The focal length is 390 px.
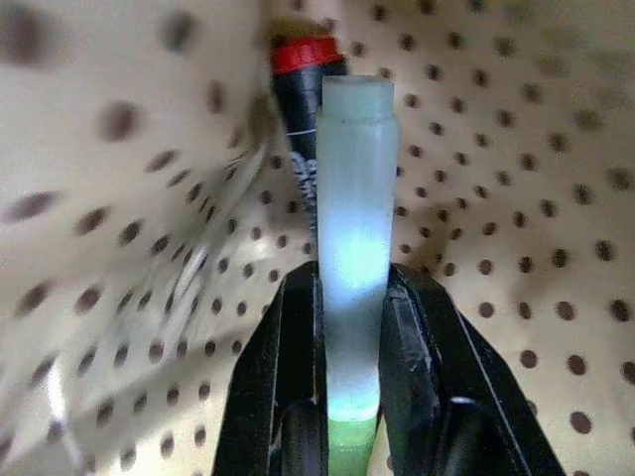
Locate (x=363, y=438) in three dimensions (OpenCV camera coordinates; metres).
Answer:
(0.014, 0.057, 0.110)

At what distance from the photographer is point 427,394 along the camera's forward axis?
62mm

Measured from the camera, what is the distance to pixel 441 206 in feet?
0.41

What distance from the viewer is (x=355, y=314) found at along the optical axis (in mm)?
85

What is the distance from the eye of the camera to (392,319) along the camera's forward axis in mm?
77

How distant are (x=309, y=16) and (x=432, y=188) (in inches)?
2.52

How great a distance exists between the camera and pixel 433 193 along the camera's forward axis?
126mm

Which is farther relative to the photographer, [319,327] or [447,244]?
[447,244]

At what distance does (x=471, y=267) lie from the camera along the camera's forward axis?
0.399 feet

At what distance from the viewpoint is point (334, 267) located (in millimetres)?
82

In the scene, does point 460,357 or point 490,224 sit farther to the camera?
point 490,224

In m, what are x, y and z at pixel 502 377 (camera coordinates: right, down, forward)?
(0.031, 0.023, 0.064)

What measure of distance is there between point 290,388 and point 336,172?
0.04m

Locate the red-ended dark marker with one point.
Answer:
(302, 89)

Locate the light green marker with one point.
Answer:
(352, 258)

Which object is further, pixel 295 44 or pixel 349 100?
pixel 295 44

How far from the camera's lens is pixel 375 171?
7.5cm

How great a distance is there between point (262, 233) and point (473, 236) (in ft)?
0.23
